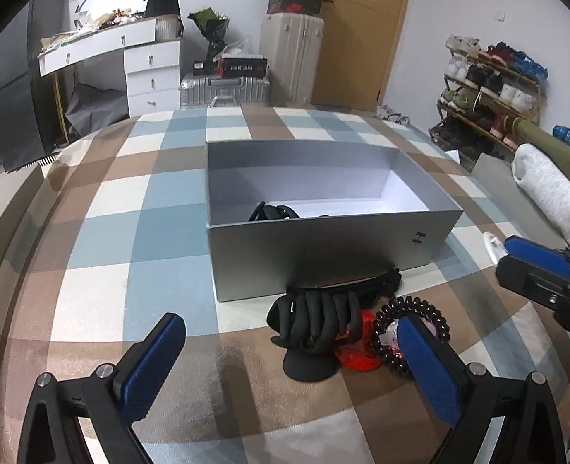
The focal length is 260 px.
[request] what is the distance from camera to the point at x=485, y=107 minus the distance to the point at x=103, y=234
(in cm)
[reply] 83.4 cm
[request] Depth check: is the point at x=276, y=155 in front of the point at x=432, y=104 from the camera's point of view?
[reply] yes
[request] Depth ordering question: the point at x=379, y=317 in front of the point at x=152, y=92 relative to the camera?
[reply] yes
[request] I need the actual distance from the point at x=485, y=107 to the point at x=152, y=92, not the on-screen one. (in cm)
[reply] 199.1 cm
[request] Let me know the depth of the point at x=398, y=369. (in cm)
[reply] 12.6 cm
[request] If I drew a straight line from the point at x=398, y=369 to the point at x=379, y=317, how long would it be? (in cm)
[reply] 3.6 cm
